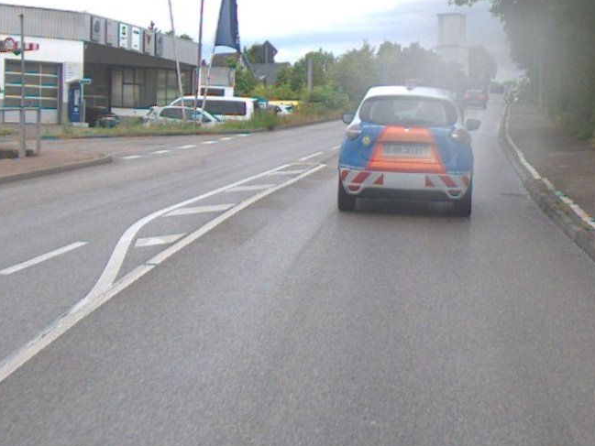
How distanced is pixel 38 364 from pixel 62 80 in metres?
68.6

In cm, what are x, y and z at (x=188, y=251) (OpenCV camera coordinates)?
(-101, 24, 1391)

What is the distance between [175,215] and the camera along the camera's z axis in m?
17.4

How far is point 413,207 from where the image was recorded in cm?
1836

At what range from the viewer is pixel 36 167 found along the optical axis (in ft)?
80.7

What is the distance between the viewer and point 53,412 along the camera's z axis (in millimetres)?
7158

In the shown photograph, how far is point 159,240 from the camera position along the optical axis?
47.5 ft

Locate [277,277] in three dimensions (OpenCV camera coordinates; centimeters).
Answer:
(-16, 41, 1213)

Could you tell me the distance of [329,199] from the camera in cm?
2020

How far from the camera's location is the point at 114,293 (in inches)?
434

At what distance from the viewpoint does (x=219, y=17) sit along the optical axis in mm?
51379

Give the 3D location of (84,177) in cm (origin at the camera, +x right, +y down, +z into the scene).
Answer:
(-336, -70, 2369)

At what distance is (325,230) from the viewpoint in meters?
16.0

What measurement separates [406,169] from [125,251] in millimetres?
4895
